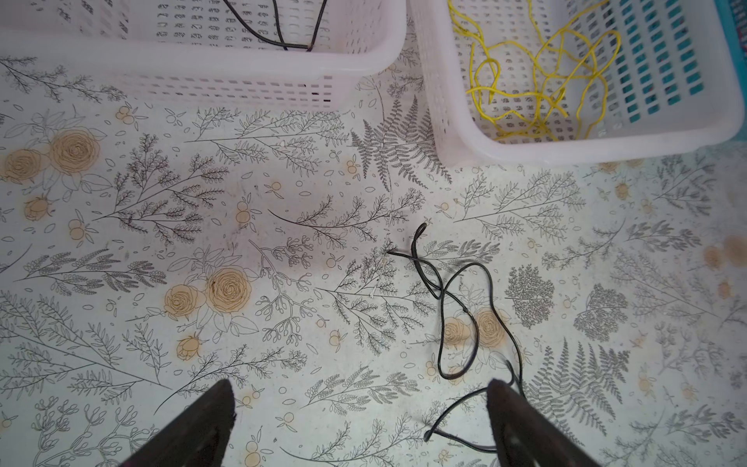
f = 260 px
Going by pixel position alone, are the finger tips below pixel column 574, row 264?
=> yes
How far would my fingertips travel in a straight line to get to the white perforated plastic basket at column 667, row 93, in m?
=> approximately 0.377 m
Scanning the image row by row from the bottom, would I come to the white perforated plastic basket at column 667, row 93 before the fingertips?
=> no
